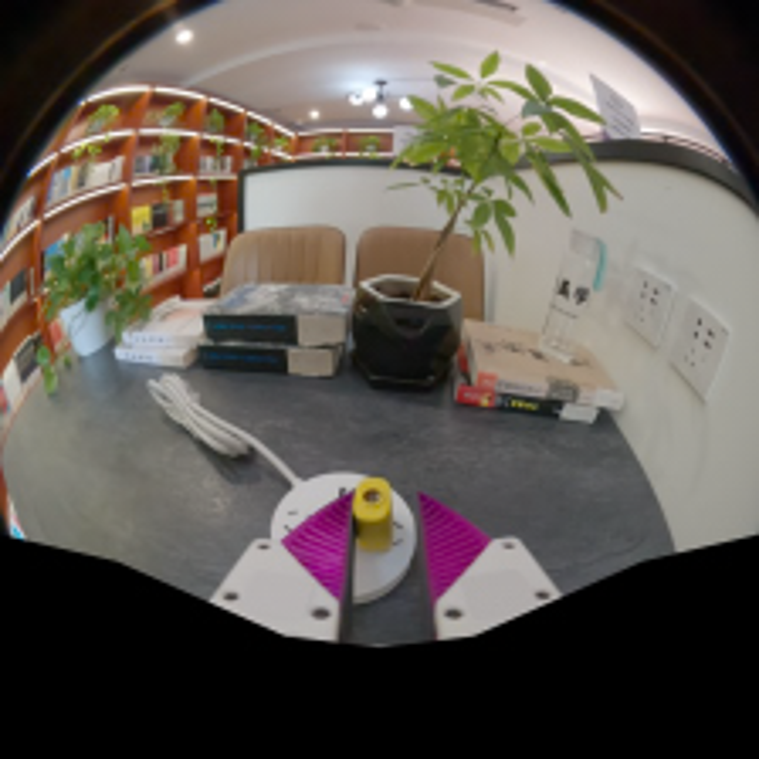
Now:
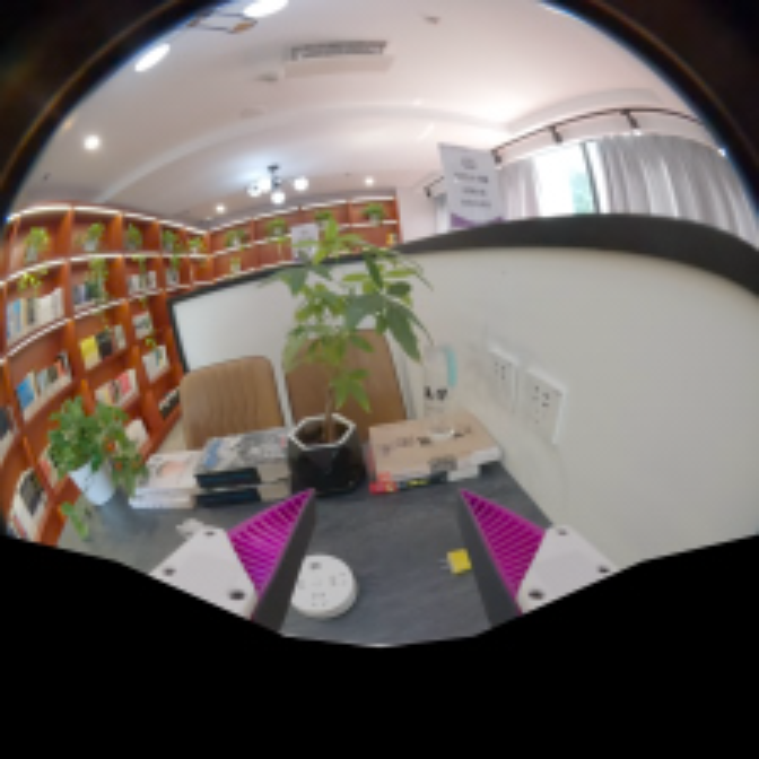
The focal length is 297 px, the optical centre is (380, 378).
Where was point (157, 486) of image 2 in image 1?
[154, 331]
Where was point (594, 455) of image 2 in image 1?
[746, 423]
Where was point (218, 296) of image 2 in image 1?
[299, 174]
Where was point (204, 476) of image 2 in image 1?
[217, 318]
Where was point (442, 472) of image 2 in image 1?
[557, 401]
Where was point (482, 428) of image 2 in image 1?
[601, 368]
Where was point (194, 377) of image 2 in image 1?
[249, 238]
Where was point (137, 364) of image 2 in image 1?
[190, 241]
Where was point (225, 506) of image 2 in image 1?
[232, 371]
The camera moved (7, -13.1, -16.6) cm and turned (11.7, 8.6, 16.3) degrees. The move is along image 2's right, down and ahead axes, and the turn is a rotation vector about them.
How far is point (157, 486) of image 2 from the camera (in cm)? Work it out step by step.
In image 1: (154, 331)
Lens distortion: too large to triangulate
Estimated depth ≈ 48.4 cm
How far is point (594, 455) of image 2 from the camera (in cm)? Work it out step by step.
In image 1: (746, 423)
Lens distortion: too large to triangulate
Estimated depth ≈ 28.5 cm
